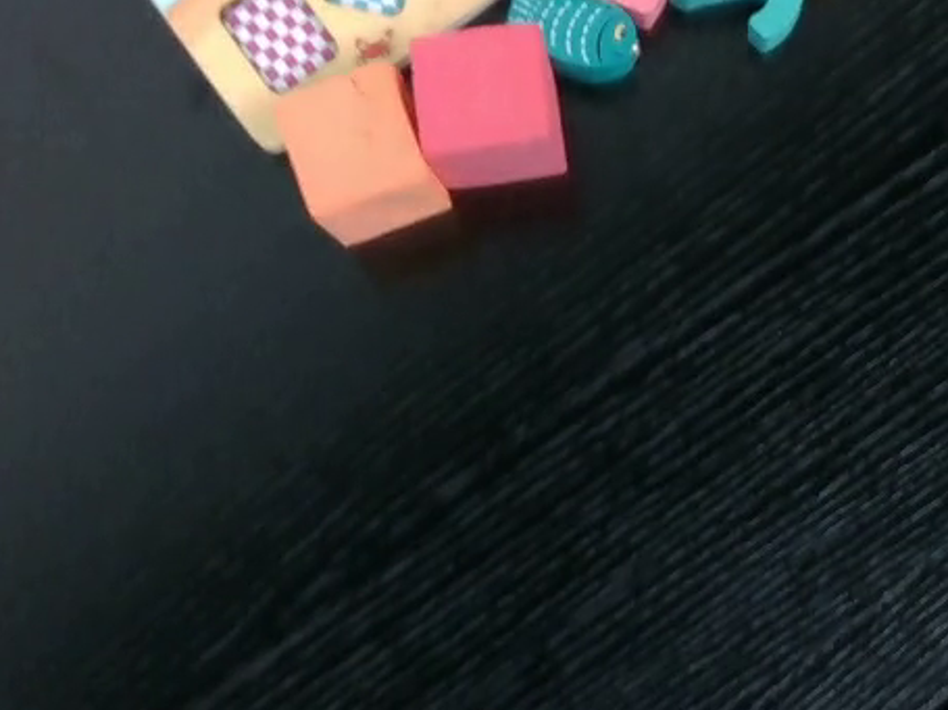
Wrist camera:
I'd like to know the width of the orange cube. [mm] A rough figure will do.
34
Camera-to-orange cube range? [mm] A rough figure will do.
355
